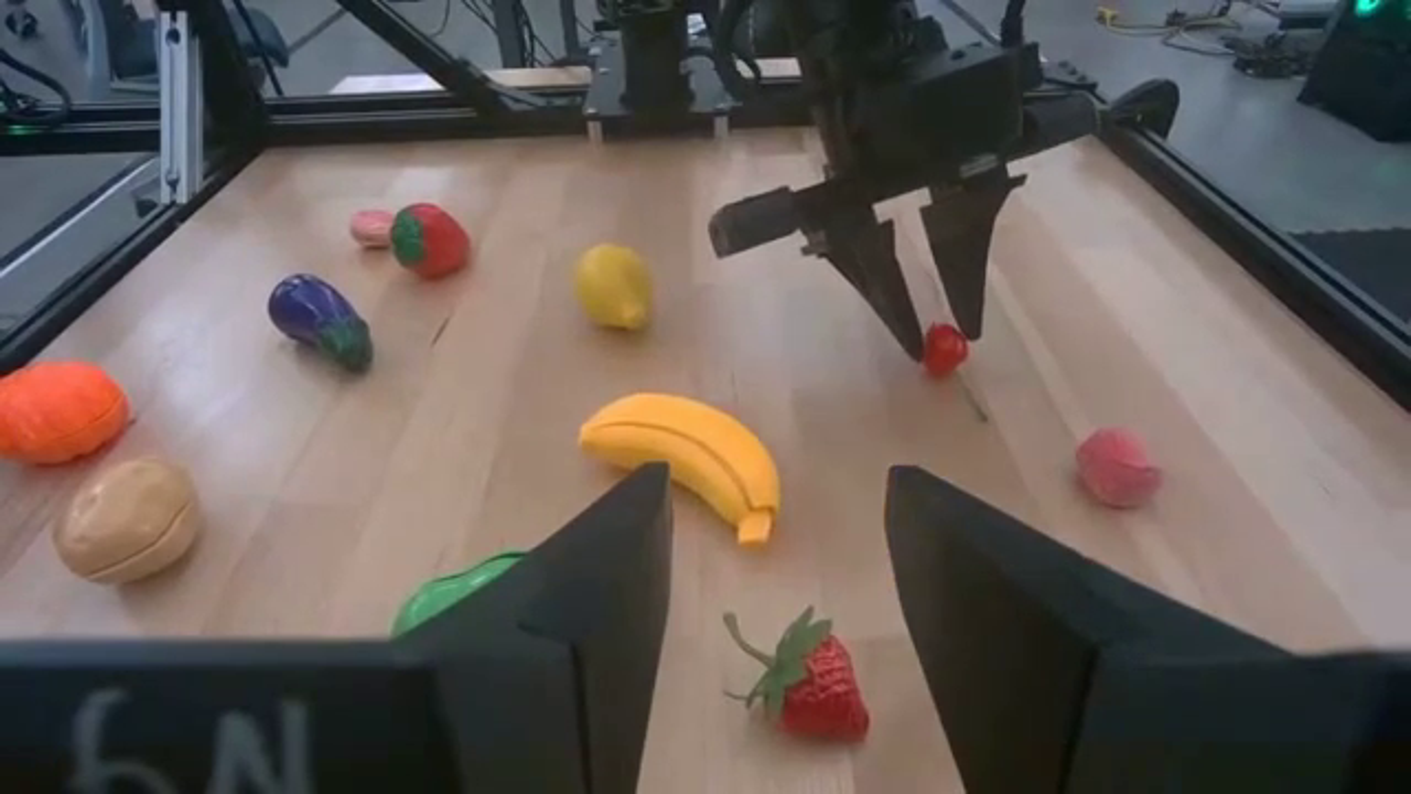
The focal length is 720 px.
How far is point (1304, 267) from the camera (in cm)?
40.2
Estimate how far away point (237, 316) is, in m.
0.42
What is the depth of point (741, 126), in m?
0.63
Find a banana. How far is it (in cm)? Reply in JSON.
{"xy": [669, 428], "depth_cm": 30.0}
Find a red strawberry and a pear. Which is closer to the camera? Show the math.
Red strawberry: at (810, 693), depth ≈ 21.9 cm
Pear: at (609, 279), depth ≈ 38.4 cm
Comparison: 21.9 < 38.4
Closer: red strawberry
